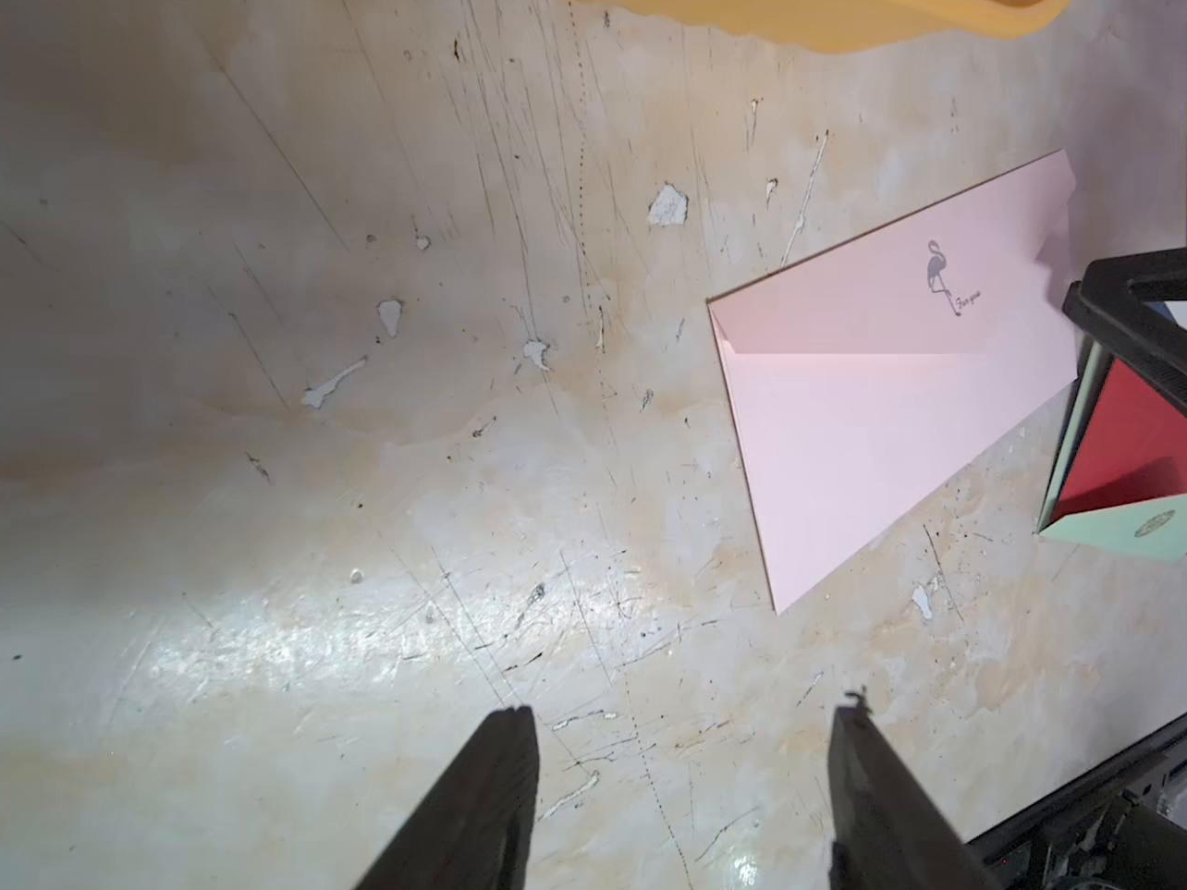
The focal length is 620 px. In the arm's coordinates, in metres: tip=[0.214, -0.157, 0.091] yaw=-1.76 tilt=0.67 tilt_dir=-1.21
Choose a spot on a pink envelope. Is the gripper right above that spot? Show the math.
Pink envelope: pixel (935, 356)
Spot straight below the gripper: (490, 564)
Error right in the image ≈ 0.190 m
Error up in the image ≈ 0.044 m
Image right, in the arm's axes = (cos(yaw), sin(yaw)) = (cos(-1.76), sin(-1.76)) = (-0.188, -0.982)
Image up, in the arm's axes = (-sin(yaw), cos(yaw)) = (0.982, -0.188)
Move = error right × image right + error up × image up = 0.190 × (-0.188, -0.982) + 0.044 × (0.982, -0.188) = (0.007, -0.195) m
New position = tip + move = (0.214, -0.157) + (0.007, -0.195) = (0.221, -0.352) m
Distance to move = √(0.007² + (-0.195)²) = 0.195 m
Lined up (within 0.02 m)? 0.195 ≥ 0.02, so no
